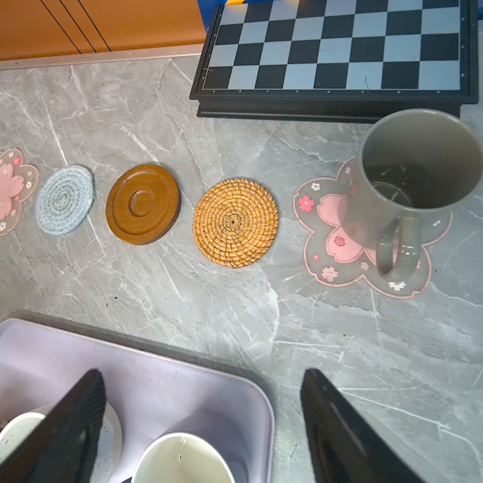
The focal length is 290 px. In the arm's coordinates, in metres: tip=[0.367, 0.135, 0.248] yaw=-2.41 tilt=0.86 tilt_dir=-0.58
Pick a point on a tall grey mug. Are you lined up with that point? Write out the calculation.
Tall grey mug: pixel (416, 172)
Going straight down, the gripper lands at: (262, 349)
Gap right in the image ≈ 0.159 m
Gap up in the image ≈ 0.145 m
Image right, in the arm's axes = (cos(yaw), sin(yaw)) = (cos(-2.41), sin(-2.41)) = (-0.744, -0.668)
Image up, in the arm's axes = (-sin(yaw), cos(yaw)) = (0.668, -0.744)
Move = gap right × image right + gap up × image up = 0.159 × (-0.744, -0.668) + 0.145 × (0.668, -0.744) = (-0.021, -0.214) m
Target = tip + move = (0.367, 0.135) + (-0.021, -0.214) = (0.346, -0.079) m
Distance to move = √((-0.021)² + (-0.214)²) = 0.215 m
Lined up (within 0.02 m)? 0.215 ≥ 0.02, so no
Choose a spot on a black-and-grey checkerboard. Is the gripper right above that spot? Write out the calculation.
Black-and-grey checkerboard: pixel (338, 40)
Going straight down, the gripper lands at: (262, 349)
Gap right in the image ≈ 0.123 m
Gap up in the image ≈ 0.329 m
Image right, in the arm's axes = (cos(yaw), sin(yaw)) = (cos(-2.41), sin(-2.41)) = (-0.744, -0.668)
Image up, in the arm's axes = (-sin(yaw), cos(yaw)) = (0.668, -0.744)
Move = gap right × image right + gap up × image up = 0.123 × (-0.744, -0.668) + 0.329 × (0.668, -0.744) = (0.128, -0.327) m
Target = tip + move = (0.367, 0.135) + (0.128, -0.327) = (0.495, -0.192) m
Distance to move = √(0.128² + (-0.327)²) = 0.351 m
Lined up (within 0.02 m)? 0.351 ≥ 0.02, so no
